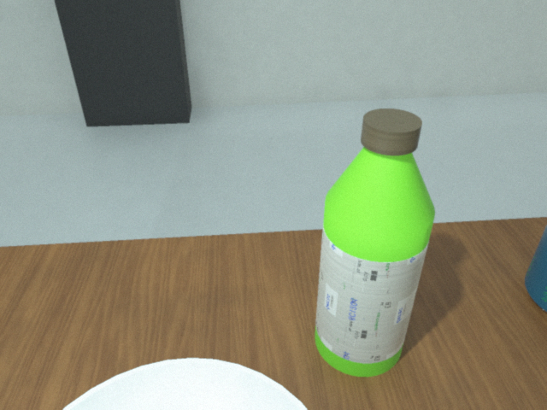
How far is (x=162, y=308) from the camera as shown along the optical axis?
1.187 ft

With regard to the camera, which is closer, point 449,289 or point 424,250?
point 424,250

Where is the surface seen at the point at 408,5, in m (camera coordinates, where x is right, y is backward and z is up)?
(0.784, -2.648, 1.155)

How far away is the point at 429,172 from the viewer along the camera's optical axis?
7.260 feet

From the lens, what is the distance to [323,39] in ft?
8.884

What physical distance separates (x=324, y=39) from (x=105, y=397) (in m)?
2.712

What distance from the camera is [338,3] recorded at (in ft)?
8.535

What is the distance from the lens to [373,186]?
240 mm

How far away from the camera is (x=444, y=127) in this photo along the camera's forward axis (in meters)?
2.619

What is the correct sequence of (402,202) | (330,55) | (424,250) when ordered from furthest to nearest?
1. (330,55)
2. (424,250)
3. (402,202)

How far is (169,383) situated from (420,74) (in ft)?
9.705

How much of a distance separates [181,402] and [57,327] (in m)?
0.136

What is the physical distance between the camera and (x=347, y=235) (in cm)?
25.1

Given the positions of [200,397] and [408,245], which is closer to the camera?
[408,245]

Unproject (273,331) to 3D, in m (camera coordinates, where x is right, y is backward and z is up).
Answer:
(0.000, -0.343, -0.095)

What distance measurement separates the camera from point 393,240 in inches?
9.56

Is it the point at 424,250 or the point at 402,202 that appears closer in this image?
the point at 402,202

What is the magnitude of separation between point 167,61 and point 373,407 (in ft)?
7.979

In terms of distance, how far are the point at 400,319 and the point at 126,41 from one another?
244.4 cm

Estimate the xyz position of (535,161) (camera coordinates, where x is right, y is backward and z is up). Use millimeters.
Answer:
(1313, -2292, 216)

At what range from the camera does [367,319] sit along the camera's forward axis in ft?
0.913

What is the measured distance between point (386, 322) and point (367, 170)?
3.95 inches

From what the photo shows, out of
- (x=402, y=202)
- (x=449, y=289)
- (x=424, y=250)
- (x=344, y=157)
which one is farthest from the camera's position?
(x=344, y=157)
